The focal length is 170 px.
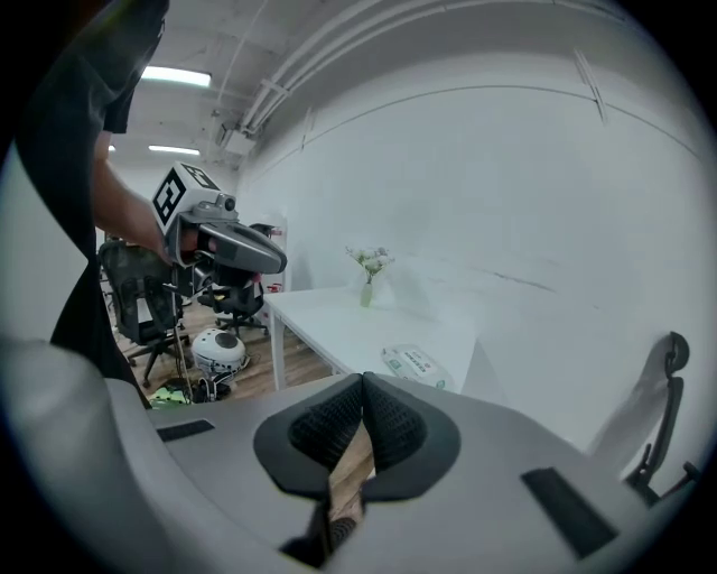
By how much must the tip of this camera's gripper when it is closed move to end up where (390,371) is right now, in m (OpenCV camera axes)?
(0.102, 0.198, 0.376)

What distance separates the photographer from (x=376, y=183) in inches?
44.55

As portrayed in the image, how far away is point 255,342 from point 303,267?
104.8cm

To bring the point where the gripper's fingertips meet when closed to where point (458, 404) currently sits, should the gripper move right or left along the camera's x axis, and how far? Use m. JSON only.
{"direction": "right", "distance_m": 0.056}

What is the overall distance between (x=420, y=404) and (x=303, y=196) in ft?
7.006

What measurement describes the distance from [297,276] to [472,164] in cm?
189.8

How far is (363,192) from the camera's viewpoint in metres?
1.220

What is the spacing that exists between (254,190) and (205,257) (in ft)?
12.769

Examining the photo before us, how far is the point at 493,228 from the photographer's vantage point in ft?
2.332

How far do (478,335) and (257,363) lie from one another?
73.13 inches

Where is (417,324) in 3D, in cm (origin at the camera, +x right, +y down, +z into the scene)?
(30.4, 18.7, 85.4)

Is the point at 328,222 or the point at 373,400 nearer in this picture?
the point at 373,400

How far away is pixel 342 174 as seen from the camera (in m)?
1.351

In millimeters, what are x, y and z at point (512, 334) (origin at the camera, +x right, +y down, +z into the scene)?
(783, 234, 679)

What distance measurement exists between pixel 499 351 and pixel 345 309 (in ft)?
2.849

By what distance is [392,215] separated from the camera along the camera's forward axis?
1.078 m

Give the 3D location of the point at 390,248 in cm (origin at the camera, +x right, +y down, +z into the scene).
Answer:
(21.0, -27.2, 111.3)

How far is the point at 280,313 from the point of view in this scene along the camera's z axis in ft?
2.556

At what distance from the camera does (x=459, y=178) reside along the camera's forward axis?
2.557 ft

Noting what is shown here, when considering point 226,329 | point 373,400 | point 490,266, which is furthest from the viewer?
point 226,329

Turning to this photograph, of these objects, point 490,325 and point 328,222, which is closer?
point 490,325

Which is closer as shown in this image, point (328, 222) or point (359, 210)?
point (359, 210)

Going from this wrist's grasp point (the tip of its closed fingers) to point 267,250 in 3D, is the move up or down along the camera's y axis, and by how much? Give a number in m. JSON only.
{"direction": "up", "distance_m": 0.097}

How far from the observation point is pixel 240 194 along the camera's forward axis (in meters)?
3.738

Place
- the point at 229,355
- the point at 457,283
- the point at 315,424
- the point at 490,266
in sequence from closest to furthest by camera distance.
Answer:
the point at 315,424 < the point at 490,266 < the point at 457,283 < the point at 229,355

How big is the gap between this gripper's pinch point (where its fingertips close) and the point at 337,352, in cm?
47.0

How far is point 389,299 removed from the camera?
3.760 ft
